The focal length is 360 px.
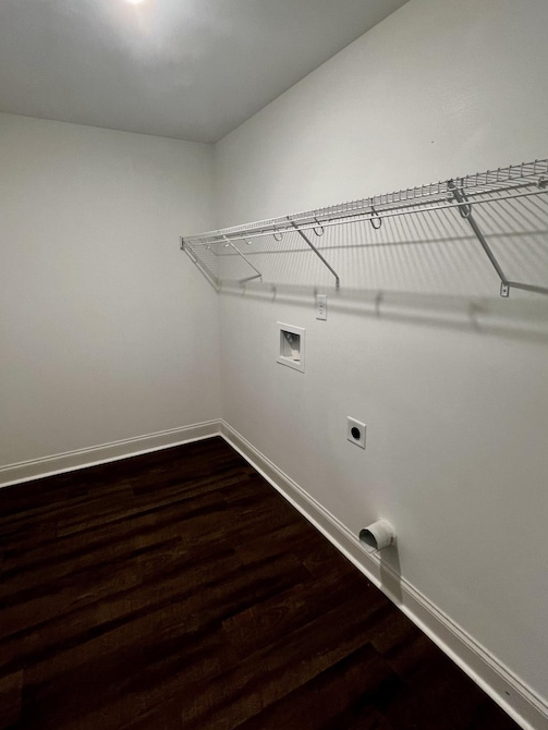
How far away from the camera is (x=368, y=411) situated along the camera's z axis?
5.57 ft

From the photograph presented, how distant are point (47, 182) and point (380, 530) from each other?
2723 millimetres

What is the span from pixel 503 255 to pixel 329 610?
1.55 m

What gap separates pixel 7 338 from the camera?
2.23 meters

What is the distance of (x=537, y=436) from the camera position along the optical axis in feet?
3.80

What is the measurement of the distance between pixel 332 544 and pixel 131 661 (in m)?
1.05

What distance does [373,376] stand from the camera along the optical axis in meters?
1.64

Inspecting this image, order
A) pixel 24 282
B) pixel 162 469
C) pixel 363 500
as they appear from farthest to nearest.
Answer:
pixel 162 469 → pixel 24 282 → pixel 363 500

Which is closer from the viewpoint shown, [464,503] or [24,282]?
[464,503]

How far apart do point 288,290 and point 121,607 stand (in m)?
1.71

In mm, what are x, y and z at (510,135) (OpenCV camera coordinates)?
(692, -683, 1048)

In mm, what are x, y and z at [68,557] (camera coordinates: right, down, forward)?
(-1064, 967, 1888)

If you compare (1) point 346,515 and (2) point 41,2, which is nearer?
(2) point 41,2

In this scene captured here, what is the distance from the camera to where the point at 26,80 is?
1560 mm

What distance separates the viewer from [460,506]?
55.5 inches

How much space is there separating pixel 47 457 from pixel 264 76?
2763 mm

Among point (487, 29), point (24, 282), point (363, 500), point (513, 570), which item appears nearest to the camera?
point (487, 29)

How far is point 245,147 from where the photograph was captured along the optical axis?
7.41 feet

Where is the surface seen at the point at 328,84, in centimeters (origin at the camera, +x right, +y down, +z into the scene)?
(25, -132, 157)

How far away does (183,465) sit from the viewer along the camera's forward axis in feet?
8.95

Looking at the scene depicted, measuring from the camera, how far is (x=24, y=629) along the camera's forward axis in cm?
153

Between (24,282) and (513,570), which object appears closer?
(513,570)

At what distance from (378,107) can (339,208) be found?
48 cm
